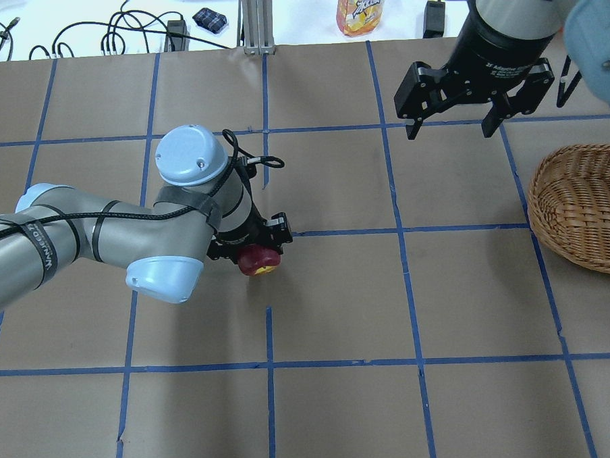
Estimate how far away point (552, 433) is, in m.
0.721
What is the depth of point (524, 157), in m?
0.921
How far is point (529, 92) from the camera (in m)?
0.499
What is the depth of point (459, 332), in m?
0.794
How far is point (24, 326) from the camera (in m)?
0.834
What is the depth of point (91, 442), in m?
0.749
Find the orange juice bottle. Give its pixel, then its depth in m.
(354, 17), 1.140 m
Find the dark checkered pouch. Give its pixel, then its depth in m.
(214, 22), 1.204 m
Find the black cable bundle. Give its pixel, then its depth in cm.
(136, 24), 122.7 cm
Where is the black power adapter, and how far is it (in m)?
(434, 21), 1.130 m
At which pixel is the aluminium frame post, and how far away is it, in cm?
(254, 17), 97.8 cm
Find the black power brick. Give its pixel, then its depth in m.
(175, 26), 1.209 m
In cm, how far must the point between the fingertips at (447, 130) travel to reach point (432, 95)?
7.6
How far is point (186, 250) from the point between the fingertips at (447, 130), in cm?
34.3
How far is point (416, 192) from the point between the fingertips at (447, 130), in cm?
34.5
